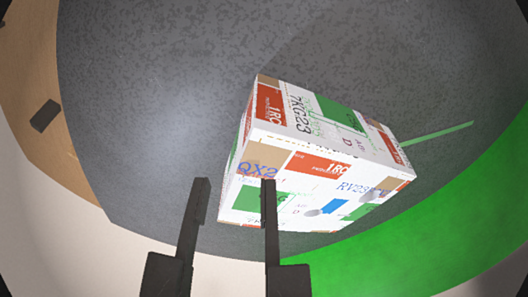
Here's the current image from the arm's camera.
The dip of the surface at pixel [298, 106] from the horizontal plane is 90°.
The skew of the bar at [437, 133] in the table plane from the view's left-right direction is 19°.
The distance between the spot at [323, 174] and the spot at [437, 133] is 24 centimeters.
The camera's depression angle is 44°.
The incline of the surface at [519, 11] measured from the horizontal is 0°.
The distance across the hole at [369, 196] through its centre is 3 centimeters.
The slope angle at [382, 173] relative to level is 0°.
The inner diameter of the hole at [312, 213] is 2 centimeters.
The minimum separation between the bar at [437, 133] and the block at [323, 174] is 3 centimeters.
